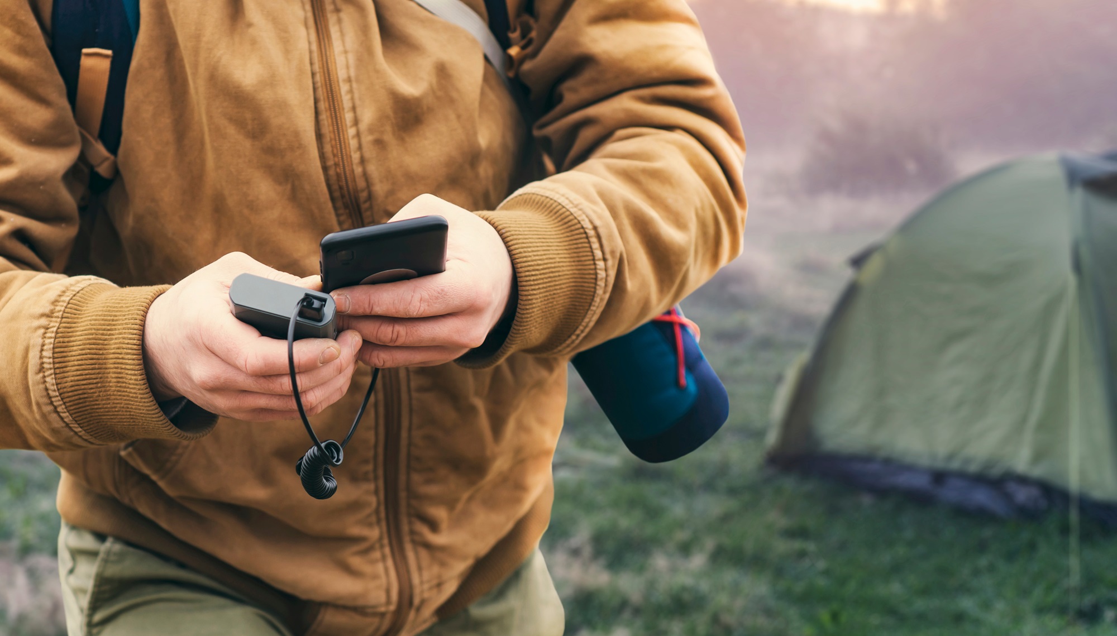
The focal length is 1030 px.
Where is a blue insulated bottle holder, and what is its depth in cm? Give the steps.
Pixel: (657, 387)
Opposite edges: (614, 338), (703, 442)
Size in pixels = sqrt((703 - 614)^2 + (442 - 338)^2) = 137 px
Physical size: about 11.5 cm
Depth = focal length * physical size / size in pixels = 1030 * 11.5 / 137 = 86.5 cm
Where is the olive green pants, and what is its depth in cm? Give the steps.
Pixel: (214, 608)
Opposite edges: (62, 591), (558, 613)
Size in pixels = sqrt((558 - 62)^2 + (613 - 591)^2) = 496 px
Physical size: about 39.3 cm
Depth = focal length * physical size / size in pixels = 1030 * 39.3 / 496 = 81.6 cm
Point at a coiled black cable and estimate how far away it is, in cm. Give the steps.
Pixel: (320, 450)
Opposite edges: (302, 298), (327, 497)
Size in pixels = sqrt((327 - 302)^2 + (497 - 298)^2) = 201 px
Physical size: about 12.8 cm
Depth = focal length * physical size / size in pixels = 1030 * 12.8 / 201 = 65.6 cm
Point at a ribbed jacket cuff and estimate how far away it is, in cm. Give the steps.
Pixel: (544, 277)
Opposite edges: (535, 353), (553, 196)
Size in pixels = sqrt((553 - 535)^2 + (353 - 196)^2) = 158 px
Physical size: about 10.9 cm
Depth = focal length * physical size / size in pixels = 1030 * 10.9 / 158 = 71.1 cm
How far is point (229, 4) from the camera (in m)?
0.750
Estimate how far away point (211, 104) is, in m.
0.738
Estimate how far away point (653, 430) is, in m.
0.860
